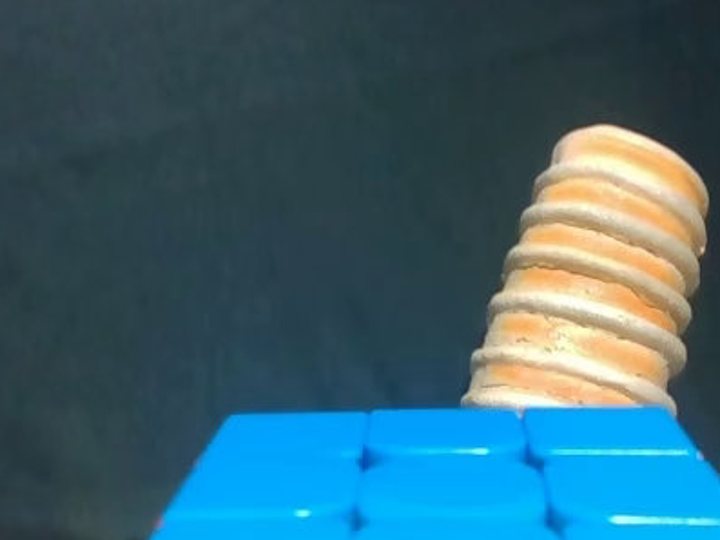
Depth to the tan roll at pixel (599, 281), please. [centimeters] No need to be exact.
34

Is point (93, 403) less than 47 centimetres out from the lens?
yes

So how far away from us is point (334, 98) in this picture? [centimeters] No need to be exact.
39

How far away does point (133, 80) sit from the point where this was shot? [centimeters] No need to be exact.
38

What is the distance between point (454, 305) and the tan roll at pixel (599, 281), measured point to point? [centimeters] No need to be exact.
5

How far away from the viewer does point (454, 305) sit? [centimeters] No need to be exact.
37

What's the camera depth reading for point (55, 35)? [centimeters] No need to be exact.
38

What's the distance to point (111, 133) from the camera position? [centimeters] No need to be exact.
37

